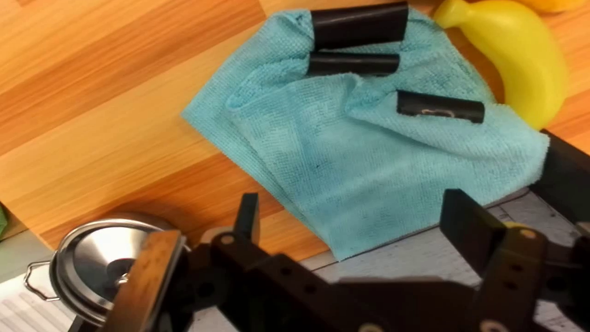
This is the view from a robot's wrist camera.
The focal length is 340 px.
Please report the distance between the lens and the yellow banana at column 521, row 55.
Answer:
17.2 cm
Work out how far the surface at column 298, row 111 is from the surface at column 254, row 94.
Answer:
2.7 cm
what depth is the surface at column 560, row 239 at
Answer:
18.0 cm
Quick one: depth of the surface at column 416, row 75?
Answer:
18.6 cm
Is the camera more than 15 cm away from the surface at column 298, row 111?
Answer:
Yes
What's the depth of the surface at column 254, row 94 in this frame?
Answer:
19.2 cm
